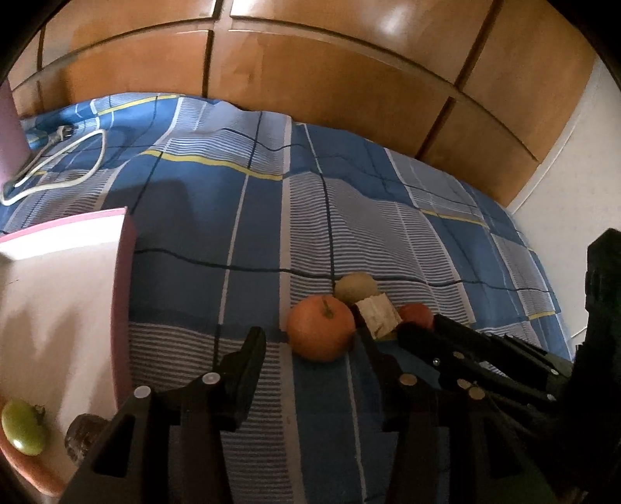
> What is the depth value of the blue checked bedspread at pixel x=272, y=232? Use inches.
7 in
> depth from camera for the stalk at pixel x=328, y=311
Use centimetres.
12 cm
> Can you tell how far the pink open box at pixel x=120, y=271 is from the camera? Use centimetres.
11 cm
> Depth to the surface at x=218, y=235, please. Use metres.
0.17 m
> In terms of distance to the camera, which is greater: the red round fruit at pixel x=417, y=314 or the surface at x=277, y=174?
the surface at x=277, y=174
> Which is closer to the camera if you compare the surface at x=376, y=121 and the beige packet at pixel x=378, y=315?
the beige packet at pixel x=378, y=315
